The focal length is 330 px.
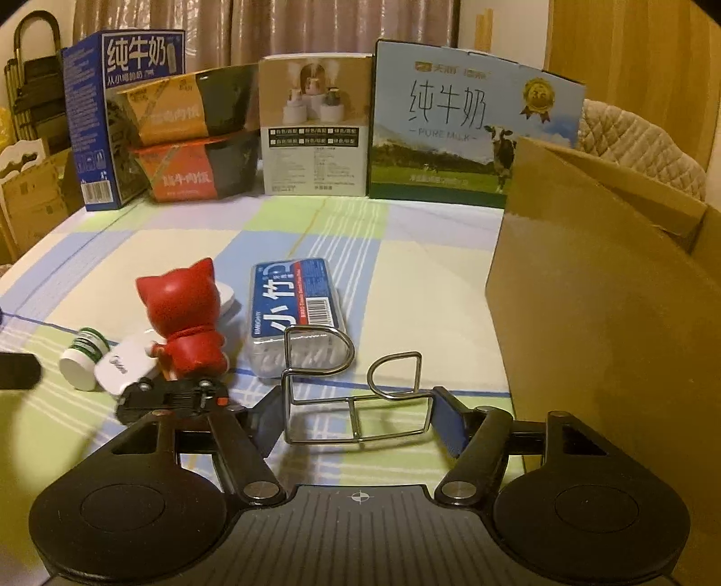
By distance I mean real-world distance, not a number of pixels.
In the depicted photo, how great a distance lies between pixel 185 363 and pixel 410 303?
0.513 ft

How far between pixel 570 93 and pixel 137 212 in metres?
0.58

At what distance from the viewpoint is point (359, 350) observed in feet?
0.67

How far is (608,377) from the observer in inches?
3.35

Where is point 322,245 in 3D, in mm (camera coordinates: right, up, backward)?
(-34, 61, -302)

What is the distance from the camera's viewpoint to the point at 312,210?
1.181 ft

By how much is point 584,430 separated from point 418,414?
10.6 cm

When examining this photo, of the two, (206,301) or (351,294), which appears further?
(351,294)

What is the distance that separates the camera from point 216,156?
0.34 metres

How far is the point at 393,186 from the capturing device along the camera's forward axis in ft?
1.26

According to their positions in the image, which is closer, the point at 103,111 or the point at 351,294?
the point at 351,294

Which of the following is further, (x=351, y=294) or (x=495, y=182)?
(x=495, y=182)

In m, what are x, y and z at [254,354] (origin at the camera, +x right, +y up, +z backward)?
(-0.056, -0.022, -0.172)

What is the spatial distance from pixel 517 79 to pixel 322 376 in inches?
14.81

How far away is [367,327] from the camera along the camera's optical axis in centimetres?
22.1

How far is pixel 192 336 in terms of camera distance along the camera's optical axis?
6.51 inches

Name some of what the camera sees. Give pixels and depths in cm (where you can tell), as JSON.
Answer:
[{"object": "wire rack", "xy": [353, 399]}, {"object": "cardboard box", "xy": [609, 325], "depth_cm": 8.8}]

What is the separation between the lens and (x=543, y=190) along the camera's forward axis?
0.469 ft
